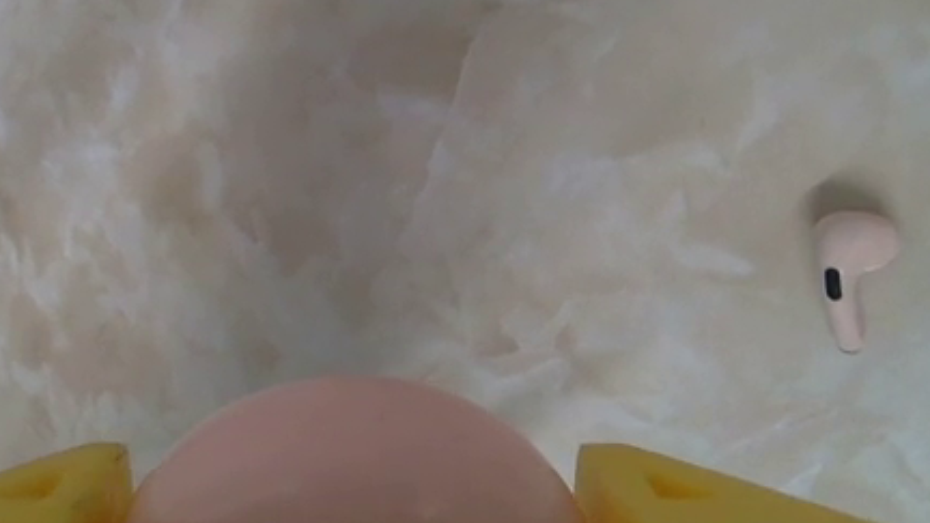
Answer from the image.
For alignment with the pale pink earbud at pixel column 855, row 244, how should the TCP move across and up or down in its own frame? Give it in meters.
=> It's 0.108 meters right and 0.021 meters down.
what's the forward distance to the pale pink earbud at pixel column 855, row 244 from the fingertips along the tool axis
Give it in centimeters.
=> I'd say 8.7 centimeters.
